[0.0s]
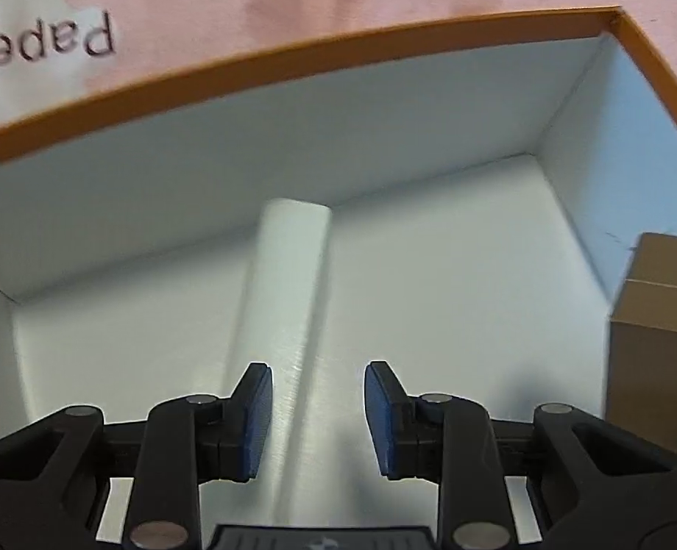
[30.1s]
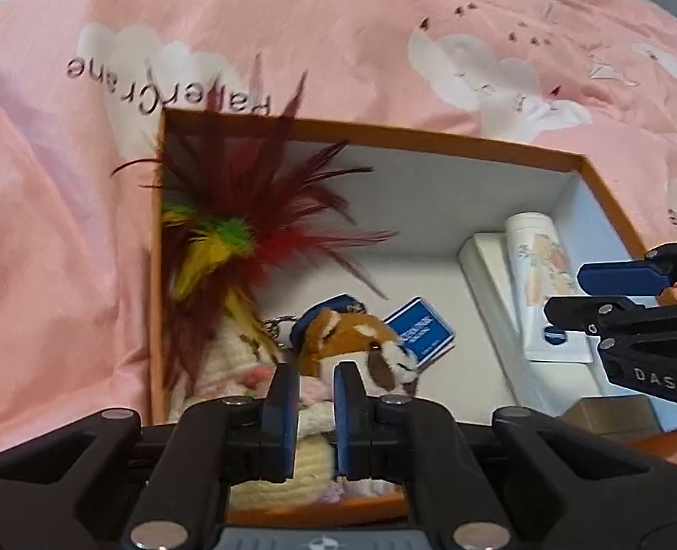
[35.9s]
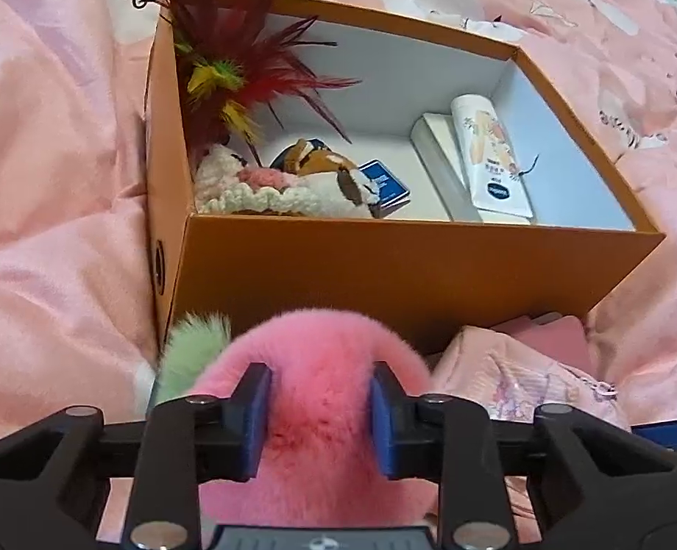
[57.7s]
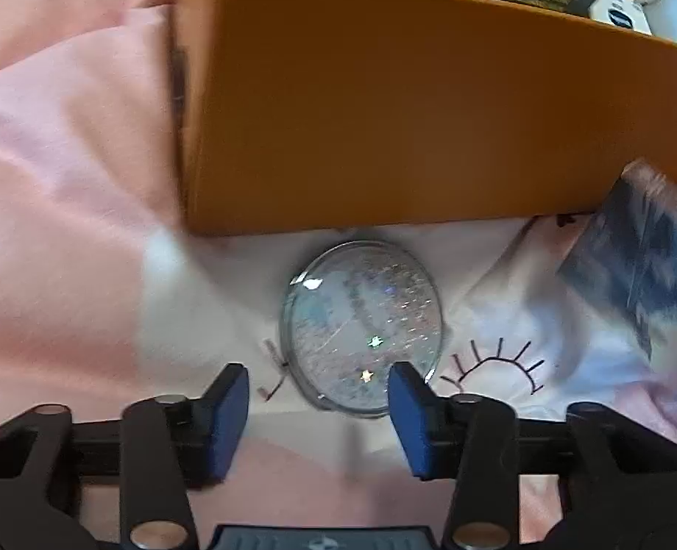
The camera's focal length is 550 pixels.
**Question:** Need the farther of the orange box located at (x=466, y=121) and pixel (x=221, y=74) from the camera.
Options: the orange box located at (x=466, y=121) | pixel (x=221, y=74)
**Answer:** the orange box located at (x=466, y=121)

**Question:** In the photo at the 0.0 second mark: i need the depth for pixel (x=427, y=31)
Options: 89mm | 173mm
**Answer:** 173mm

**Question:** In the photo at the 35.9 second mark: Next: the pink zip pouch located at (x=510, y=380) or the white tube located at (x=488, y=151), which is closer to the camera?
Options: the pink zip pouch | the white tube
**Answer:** the pink zip pouch

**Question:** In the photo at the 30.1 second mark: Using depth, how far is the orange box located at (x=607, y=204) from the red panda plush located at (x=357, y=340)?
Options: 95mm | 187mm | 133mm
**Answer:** 187mm

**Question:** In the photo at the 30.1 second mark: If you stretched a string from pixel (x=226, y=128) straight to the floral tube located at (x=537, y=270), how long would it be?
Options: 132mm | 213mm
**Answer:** 213mm

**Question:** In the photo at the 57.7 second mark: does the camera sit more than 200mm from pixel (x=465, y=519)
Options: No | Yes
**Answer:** No

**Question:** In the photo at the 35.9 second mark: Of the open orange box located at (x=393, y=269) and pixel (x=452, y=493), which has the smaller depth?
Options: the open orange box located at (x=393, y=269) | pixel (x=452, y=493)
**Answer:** pixel (x=452, y=493)

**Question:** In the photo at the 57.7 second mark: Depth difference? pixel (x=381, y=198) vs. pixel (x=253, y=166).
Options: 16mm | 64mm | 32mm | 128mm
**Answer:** 32mm

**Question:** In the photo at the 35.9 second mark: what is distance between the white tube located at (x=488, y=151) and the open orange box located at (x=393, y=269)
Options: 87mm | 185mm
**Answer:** 185mm

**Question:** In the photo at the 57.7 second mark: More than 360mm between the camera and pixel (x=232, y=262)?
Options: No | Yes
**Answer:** No

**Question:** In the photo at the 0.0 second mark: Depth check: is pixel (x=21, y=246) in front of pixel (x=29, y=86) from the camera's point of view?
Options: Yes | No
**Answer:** Yes

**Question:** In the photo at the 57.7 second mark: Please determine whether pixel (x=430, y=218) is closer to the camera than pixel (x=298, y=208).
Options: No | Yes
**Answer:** No

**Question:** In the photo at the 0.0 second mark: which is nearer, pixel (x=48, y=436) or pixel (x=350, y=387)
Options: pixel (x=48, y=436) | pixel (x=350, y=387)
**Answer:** pixel (x=48, y=436)

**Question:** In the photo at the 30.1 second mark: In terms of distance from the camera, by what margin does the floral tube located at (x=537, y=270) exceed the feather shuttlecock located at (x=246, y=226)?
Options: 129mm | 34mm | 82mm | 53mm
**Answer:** 82mm

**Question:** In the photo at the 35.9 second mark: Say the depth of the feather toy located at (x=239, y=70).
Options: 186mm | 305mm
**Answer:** 305mm

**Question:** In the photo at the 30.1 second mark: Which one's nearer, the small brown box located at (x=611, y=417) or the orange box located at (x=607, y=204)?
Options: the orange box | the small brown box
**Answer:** the small brown box

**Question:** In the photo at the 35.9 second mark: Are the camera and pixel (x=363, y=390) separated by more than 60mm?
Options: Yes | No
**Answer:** Yes

